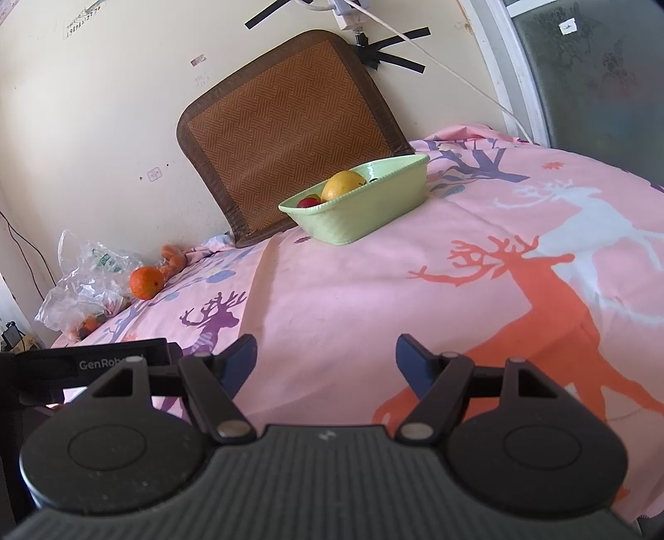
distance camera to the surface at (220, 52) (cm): 48
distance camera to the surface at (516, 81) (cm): 45
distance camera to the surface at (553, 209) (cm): 21
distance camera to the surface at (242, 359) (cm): 12
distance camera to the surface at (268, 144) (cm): 55
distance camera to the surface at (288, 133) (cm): 54
